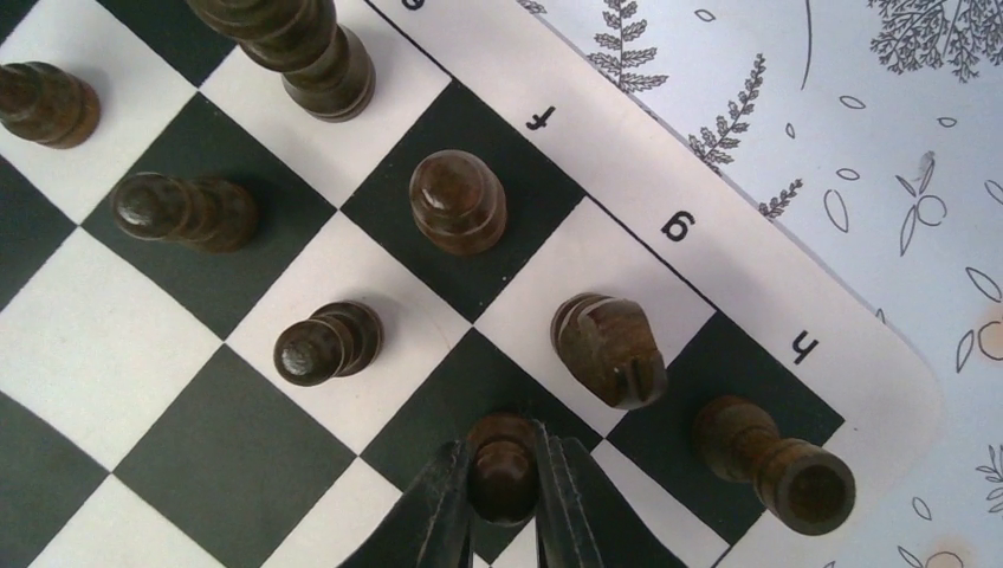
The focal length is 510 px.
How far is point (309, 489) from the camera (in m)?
0.108
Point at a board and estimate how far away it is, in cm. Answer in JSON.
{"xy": [182, 462], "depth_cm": 10.7}
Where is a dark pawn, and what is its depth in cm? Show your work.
Pixel: (50, 105)
Edge pixels: (50, 64), (50, 147)
Size in pixels = 147 − 64 = 83 px
Physical size ≈ 1.6 cm
Depth = focal length × physical size / size in pixels = 510 × 1.6 / 83 = 9.8 cm
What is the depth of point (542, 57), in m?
0.107
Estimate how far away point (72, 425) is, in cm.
10.6
